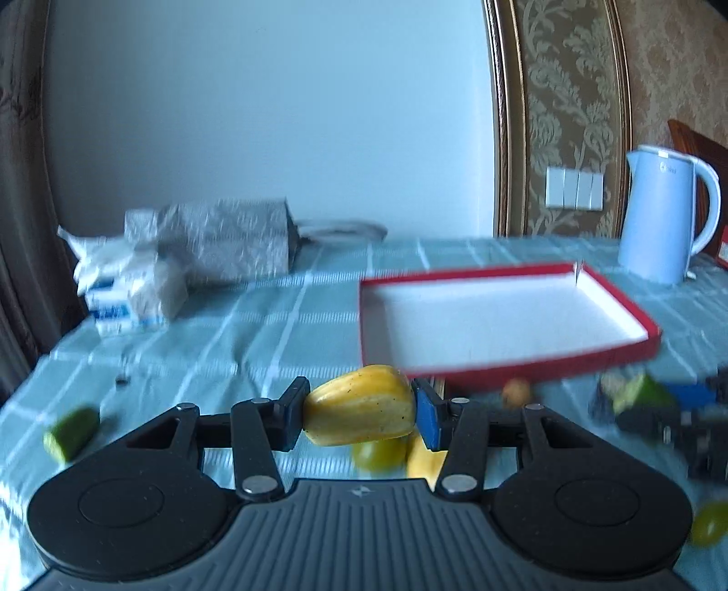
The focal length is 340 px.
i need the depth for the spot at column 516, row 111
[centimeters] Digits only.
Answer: 57.6
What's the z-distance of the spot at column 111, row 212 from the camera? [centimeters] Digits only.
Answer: 75.2
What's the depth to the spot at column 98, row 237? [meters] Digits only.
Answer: 0.782
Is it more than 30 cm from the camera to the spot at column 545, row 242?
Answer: Yes.
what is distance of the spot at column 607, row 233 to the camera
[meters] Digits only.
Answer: 0.693
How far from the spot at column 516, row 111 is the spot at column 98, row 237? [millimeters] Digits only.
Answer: 1147
